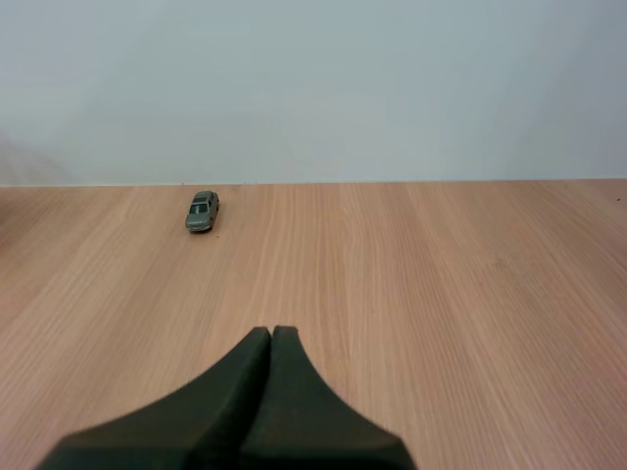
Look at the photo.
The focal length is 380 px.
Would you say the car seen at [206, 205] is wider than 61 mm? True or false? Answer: False
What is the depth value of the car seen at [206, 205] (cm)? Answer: 40.7
